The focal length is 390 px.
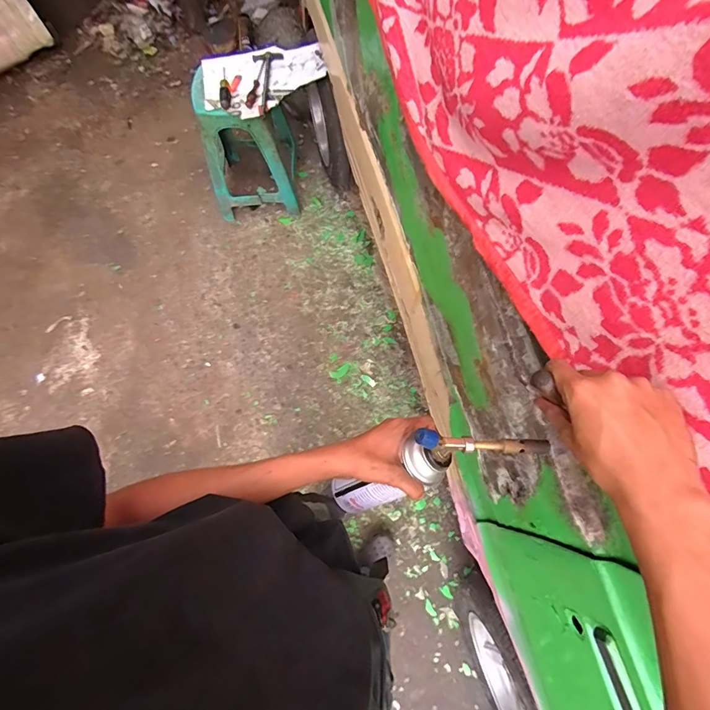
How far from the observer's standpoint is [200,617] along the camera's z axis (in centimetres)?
25.8

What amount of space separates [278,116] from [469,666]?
1975 millimetres

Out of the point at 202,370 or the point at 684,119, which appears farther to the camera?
the point at 202,370

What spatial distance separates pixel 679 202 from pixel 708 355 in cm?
11.3

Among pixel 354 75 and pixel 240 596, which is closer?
pixel 240 596

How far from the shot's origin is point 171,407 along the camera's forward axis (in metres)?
1.41

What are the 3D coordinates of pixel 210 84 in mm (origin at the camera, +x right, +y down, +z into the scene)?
(-460, -864, 1248)

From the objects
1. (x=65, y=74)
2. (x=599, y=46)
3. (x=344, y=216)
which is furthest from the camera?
(x=65, y=74)

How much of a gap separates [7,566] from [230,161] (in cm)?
172.1

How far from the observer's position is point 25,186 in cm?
171.1

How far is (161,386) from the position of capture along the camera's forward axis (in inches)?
56.88

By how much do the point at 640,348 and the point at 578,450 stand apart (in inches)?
4.37

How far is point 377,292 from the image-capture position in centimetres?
152.0

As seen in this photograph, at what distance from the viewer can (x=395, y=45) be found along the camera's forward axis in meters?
0.60

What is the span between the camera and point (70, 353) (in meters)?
1.46

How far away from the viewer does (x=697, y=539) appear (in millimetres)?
240

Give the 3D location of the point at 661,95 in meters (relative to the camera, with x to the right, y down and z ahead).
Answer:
(0.190, -0.160, 0.242)

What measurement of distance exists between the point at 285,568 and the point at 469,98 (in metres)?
0.53

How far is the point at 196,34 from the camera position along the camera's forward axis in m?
1.92

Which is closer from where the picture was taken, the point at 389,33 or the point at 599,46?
the point at 599,46

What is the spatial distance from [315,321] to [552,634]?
3.946 ft

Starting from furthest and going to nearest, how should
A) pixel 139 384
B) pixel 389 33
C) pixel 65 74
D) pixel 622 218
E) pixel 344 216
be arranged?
pixel 65 74
pixel 344 216
pixel 139 384
pixel 389 33
pixel 622 218

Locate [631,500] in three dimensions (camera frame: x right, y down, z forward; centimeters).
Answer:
(18.6, 9.8, 26.4)
